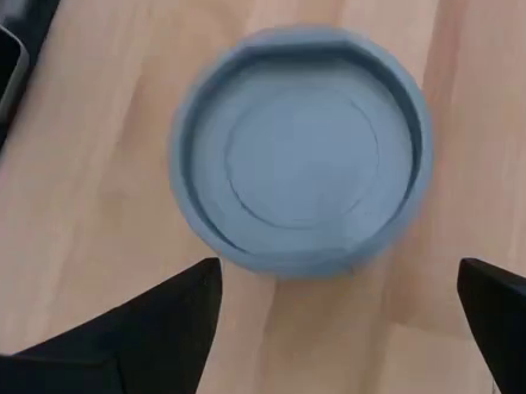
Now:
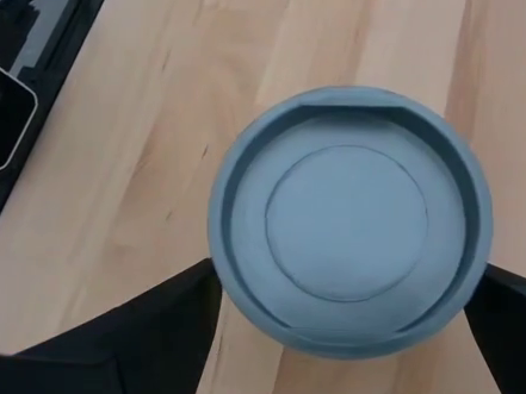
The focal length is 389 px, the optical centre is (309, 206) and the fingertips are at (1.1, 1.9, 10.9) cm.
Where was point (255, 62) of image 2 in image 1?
[239, 6]
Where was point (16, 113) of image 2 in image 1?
[2, 60]
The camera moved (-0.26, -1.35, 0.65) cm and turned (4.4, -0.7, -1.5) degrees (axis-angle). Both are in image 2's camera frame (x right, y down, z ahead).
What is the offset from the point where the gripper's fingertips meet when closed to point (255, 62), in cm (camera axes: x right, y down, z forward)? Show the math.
Same point in image 1: (239, 6)
Lens distortion: small
Without the rotation = (239, 6) rotated by (-4.4, 0.7, 1.5) degrees = (251, 41)
Shift in y = 41 - 62 = -21 px
Pixels from centre = 41 - 206 = -165 px
Depth = (focal length × move down - pixels from centre × move ahead) / shift = (389 × (-1.35) - (-165) × 0.65) / (-21) = (-525.15 - (-107.25)) / (-21) = -417.9 / (-21) = 19.9 cm
Right of the camera = (x - centre x) × depth / focal length = (255 - 309) × 19.9 / 389 = -2.8 cm
Down from the camera = (y - centre y) × depth / focal length = (62 - 206) × 19.9 / 389 = -7.4 cm
From the fingertips = (right, down, depth) - fingertips = (-2.8, -7.4, 19.9) - (1.1, 1.9, 10.9) = (-3.9, -9.3, 9.0) cm
Between the fingers? no
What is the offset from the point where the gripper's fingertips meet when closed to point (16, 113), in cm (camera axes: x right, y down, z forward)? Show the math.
Same point in image 1: (2, 60)
Lens distortion: small
Without the rotation = (2, 60) rotated by (-4.4, 0.7, 1.5) degrees = (21, 87)
Shift in y = 87 - 113 = -26 px
Pixels from centre = 87 - 206 = -119 px
Depth = (focal length × move down - pixels from centre × move ahead) / shift = (389 × (-1.35) - (-119) × 0.65) / (-26) = (-525.15 - (-77.35)) / (-26) = -447.8 / (-26) = 17.2 cm
Right of the camera ≈ -13.1 cm
Down from the camera ≈ -4.2 cm
From the fingertips = (right, down, depth) - fingertips = (-13.1, -4.2, 17.2) - (1.1, 1.9, 10.9) = (-14.2, -6.1, 6.3) cm
Between the fingers? no
